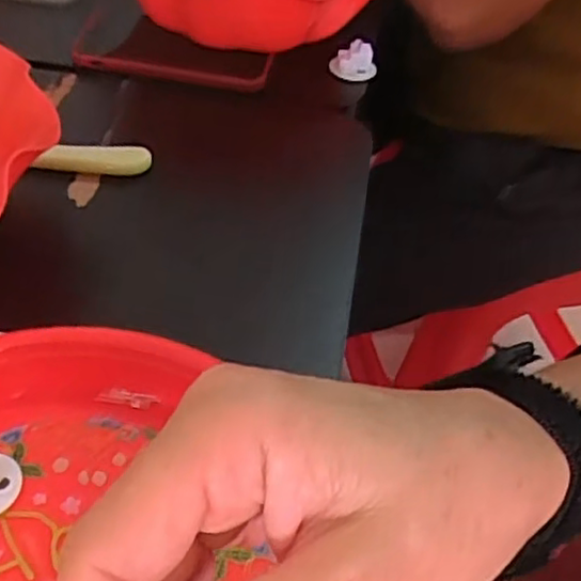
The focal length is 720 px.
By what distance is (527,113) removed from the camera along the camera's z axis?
722mm

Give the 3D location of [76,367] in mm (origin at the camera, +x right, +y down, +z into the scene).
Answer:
(-98, 35, 320)

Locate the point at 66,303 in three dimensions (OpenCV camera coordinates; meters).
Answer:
(-0.147, 0.009, 0.463)

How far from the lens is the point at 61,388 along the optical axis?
32.2cm

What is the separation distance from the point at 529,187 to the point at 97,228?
458 mm

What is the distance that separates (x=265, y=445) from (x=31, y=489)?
18.4 centimetres

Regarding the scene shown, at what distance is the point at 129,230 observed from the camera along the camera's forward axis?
45.9 cm

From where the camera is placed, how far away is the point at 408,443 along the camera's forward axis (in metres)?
0.16

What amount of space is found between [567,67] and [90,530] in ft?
2.19

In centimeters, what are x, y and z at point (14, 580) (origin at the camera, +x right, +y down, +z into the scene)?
(-10.8, 11.3, 26.5)

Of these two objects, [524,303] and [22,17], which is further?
[524,303]

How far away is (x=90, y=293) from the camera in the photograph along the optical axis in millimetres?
466

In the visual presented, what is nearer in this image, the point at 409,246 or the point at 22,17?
the point at 22,17

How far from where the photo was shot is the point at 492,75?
71.4 centimetres

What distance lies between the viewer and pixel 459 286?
2.615 ft

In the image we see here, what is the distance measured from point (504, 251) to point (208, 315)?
39.3cm

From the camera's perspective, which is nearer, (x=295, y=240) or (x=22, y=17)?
(x=295, y=240)

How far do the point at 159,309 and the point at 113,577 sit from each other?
355mm

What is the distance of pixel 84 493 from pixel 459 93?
1.928 ft

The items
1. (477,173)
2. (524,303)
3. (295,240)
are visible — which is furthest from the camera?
(524,303)

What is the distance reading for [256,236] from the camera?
49.8cm

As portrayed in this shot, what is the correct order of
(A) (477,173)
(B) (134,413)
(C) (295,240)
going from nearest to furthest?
1. (B) (134,413)
2. (C) (295,240)
3. (A) (477,173)

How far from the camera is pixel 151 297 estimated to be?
48.1cm
